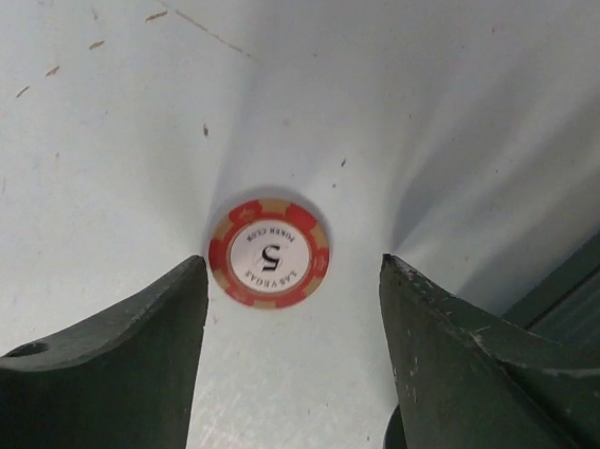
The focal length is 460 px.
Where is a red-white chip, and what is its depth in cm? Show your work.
Location: (267, 255)
Opposite edges: (208, 253), (329, 253)
Size in pixels = 329 - 208 = 121 px
Real size ≈ 4.0 cm
Depth = focal length * real size / size in pixels = 460 * 4.0 / 121 = 15.2 cm
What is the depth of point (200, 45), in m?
0.130
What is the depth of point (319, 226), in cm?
15.1
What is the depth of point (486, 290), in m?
0.162
